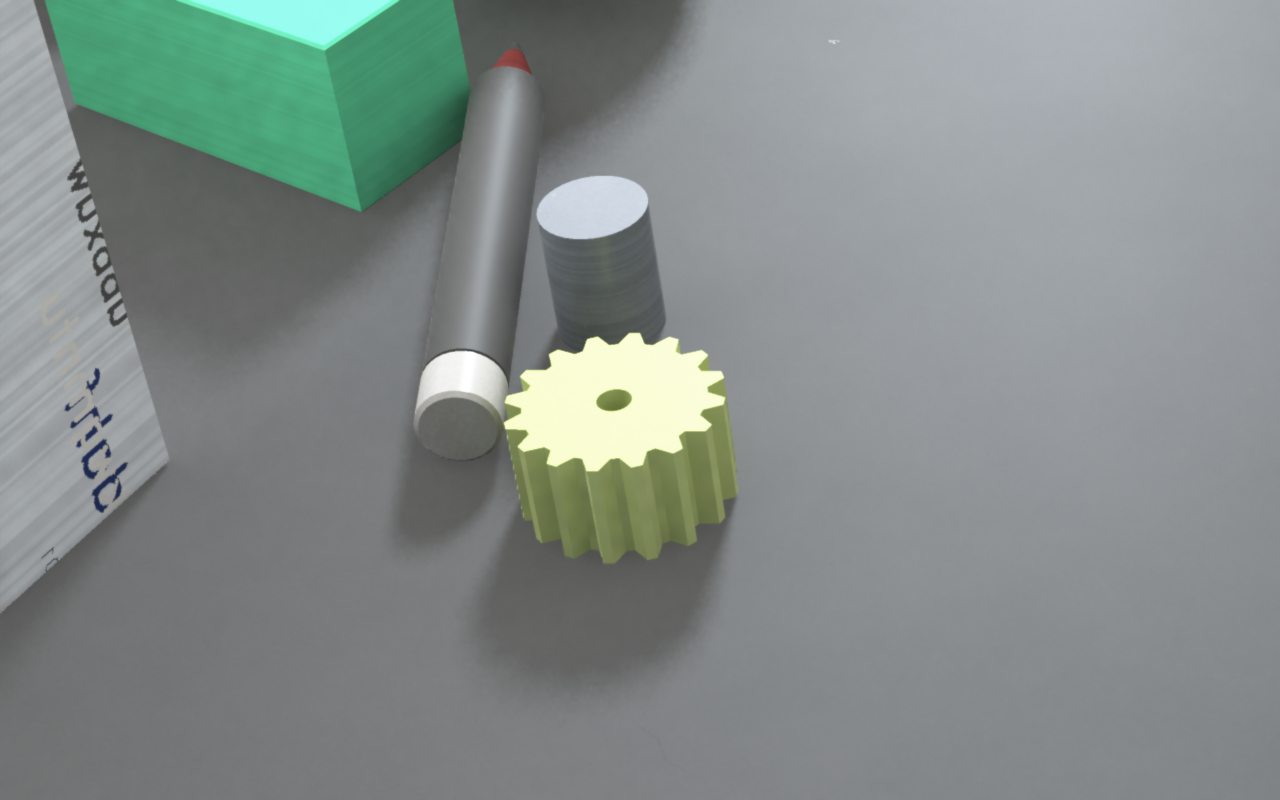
| point column 937, row 170 observed depth | 63.4 cm |
| Distance (point column 29, row 96, the marker at column 482, row 265) | 10.9 cm |
| distance the cylinder at column 601, row 261 to the gear at column 622, row 447 | 6.0 cm |
| camera depth of the marker at column 482, row 265 | 59.7 cm |
| the cylinder at column 601, row 261 depth estimate | 58.2 cm |
